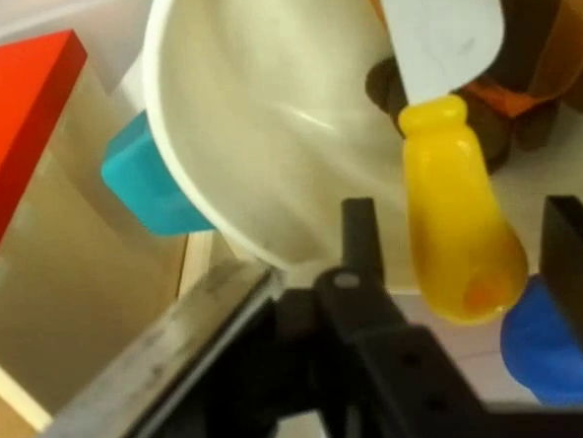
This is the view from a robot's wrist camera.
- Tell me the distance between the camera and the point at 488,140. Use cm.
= 18.9
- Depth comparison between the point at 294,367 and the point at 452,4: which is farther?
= point at 452,4
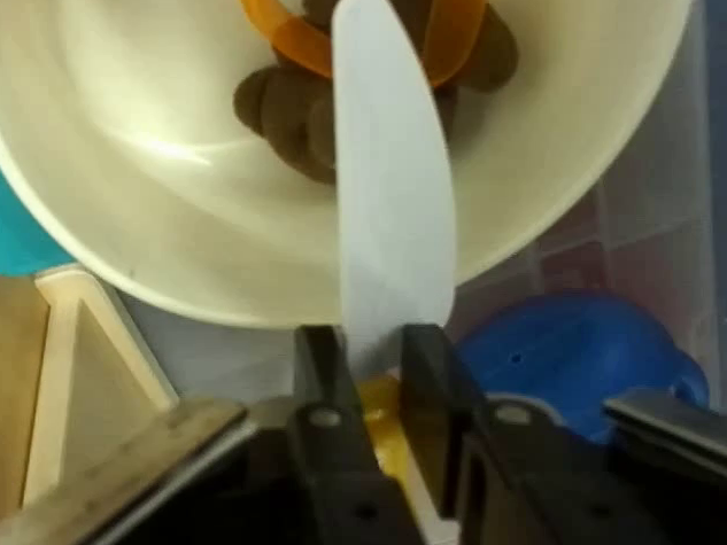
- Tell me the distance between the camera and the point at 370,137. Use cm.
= 15.9
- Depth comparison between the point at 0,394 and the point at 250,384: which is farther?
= point at 250,384
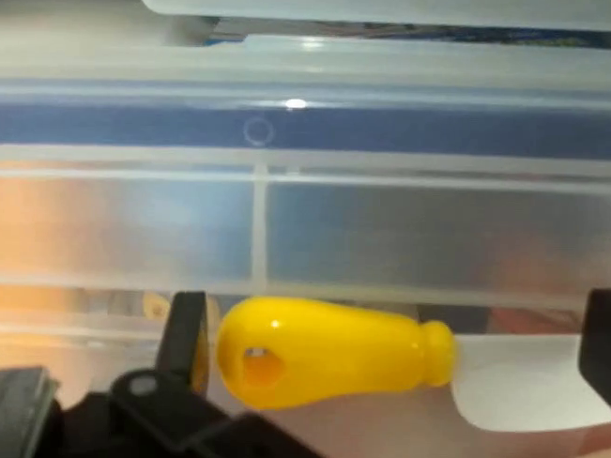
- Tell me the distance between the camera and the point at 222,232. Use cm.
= 15.5
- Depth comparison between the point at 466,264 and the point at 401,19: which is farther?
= point at 401,19
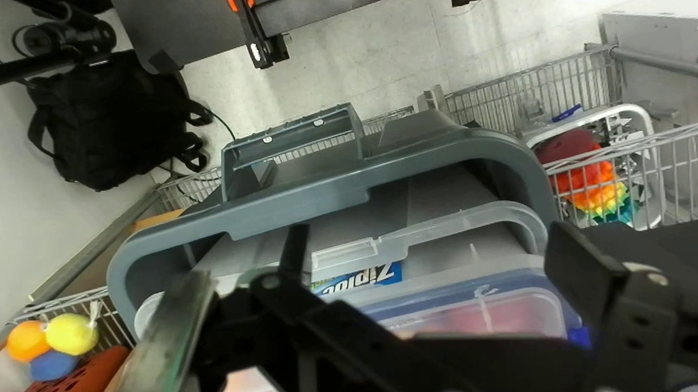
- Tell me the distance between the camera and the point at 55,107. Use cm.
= 95.5
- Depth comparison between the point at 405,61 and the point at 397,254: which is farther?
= point at 405,61
